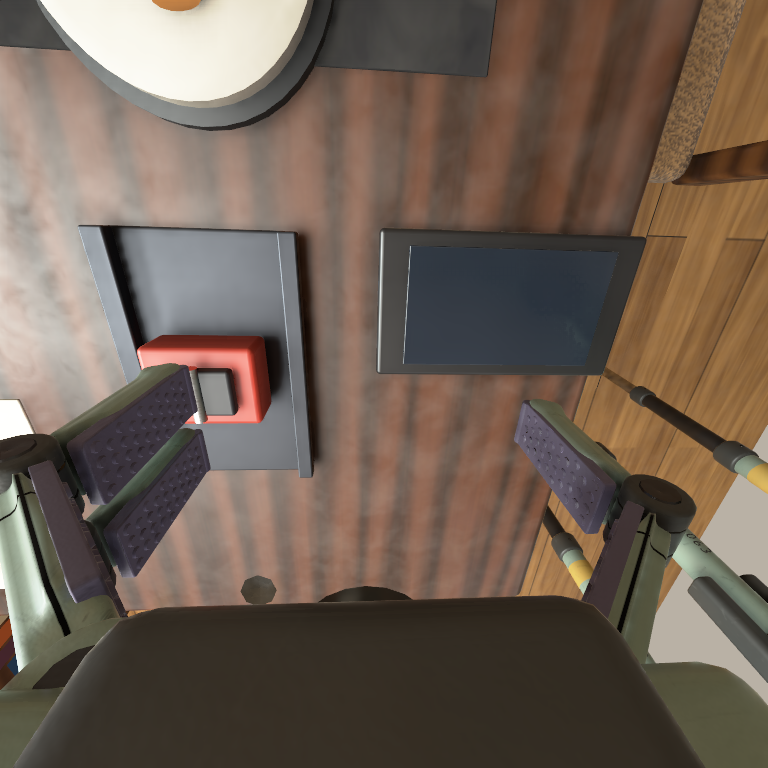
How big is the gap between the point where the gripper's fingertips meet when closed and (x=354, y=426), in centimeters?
23.7

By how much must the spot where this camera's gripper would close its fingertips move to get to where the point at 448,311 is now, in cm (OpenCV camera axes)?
(6.5, -7.8, 17.5)

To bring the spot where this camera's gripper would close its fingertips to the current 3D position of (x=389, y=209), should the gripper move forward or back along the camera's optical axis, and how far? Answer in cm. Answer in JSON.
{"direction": "forward", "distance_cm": 14.8}

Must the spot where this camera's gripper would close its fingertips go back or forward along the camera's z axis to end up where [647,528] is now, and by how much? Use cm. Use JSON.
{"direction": "back", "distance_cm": 5.6}

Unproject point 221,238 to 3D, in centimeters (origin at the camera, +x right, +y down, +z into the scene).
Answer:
(-13.0, -11.6, 27.5)

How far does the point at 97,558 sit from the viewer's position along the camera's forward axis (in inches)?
2.14

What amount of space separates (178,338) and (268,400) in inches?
3.54

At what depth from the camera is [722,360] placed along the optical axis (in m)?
1.254

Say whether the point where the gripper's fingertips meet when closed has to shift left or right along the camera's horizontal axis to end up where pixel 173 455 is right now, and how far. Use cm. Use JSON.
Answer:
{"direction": "left", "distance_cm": 6.2}

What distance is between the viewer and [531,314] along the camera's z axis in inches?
12.31

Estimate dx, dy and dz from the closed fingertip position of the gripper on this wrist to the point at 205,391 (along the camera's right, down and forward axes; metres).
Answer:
(-0.133, -0.008, 0.140)

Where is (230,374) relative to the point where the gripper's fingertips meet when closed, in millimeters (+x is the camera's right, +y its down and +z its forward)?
(-113, -21, 139)

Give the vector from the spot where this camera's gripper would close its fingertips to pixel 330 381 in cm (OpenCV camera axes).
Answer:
(-4.5, -1.6, 21.0)

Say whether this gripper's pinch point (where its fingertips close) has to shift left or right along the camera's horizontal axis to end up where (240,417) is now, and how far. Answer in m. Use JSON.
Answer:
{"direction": "left", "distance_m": 0.116}

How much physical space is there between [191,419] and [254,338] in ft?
0.287

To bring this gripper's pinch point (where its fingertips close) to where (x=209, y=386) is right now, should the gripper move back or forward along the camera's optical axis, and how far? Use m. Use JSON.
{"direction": "forward", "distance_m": 0.139}

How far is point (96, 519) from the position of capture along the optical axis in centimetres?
9.0

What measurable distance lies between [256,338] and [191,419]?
0.290ft

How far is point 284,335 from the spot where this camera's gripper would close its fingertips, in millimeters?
206

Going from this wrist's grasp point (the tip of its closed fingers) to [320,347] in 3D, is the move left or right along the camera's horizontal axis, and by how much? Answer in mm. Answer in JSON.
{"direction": "left", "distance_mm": 52}
